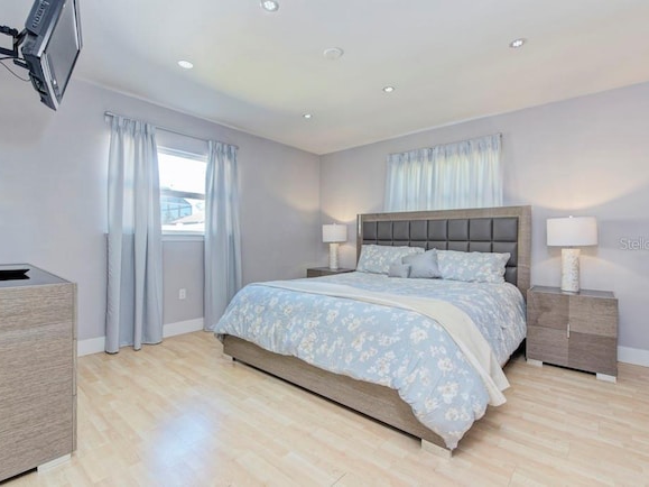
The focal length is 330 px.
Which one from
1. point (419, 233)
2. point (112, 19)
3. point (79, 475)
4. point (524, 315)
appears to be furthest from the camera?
point (419, 233)

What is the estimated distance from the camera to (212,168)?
399 cm

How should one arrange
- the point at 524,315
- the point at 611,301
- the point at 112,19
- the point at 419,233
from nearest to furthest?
the point at 112,19, the point at 611,301, the point at 524,315, the point at 419,233

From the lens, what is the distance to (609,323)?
2.60 metres

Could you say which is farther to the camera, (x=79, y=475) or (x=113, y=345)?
(x=113, y=345)

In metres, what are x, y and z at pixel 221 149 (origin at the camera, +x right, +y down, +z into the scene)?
(-1.29, -1.17, 4.10)

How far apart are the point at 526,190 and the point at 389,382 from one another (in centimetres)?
282

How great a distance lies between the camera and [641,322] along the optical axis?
9.53 ft

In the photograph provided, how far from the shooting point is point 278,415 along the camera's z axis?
207 centimetres

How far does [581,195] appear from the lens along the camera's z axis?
10.4 ft

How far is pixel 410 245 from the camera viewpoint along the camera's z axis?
13.7 feet

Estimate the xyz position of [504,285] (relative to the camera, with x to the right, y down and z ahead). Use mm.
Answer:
(1733, 404, 3128)

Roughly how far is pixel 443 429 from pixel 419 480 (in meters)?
0.25

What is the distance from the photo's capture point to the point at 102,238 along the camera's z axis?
323 cm

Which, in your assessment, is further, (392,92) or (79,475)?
(392,92)

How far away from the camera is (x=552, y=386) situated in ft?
8.18

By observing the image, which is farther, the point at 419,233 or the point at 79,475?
the point at 419,233

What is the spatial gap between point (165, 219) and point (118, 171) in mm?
705

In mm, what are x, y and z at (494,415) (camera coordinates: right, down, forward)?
(1081, 1092, 2067)

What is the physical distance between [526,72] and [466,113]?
938mm

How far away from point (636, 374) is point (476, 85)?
283cm

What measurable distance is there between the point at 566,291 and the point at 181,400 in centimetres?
331

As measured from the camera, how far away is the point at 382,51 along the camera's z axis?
2.46 m
